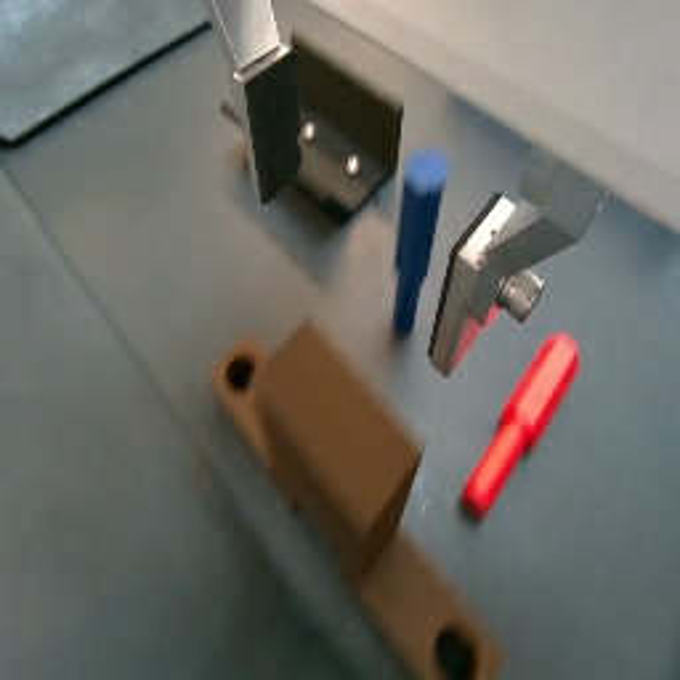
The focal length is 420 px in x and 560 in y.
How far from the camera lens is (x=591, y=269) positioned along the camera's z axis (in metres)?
0.304

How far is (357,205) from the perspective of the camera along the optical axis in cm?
32.5

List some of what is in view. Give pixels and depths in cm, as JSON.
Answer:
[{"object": "peg", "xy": [418, 235], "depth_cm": 21.7}]

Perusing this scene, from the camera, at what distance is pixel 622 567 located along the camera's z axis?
0.718 feet

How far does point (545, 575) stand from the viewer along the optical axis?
0.218 metres

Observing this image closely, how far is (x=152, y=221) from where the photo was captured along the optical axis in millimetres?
331

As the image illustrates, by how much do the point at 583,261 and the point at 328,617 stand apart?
260mm

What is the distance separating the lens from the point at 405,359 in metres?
0.274

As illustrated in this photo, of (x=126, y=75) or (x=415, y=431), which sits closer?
(x=415, y=431)

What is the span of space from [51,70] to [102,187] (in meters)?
0.116

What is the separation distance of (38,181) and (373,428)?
0.361 metres

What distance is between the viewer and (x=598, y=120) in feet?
0.199

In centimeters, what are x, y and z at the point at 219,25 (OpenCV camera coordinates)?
(-3.5, -7.4, 12.9)

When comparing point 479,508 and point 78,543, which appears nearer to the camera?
point 78,543

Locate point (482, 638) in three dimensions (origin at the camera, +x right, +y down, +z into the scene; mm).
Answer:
(66, 98, 180)

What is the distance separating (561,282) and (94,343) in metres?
0.319

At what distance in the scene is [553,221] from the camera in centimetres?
9.0

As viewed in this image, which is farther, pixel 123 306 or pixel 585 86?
pixel 123 306
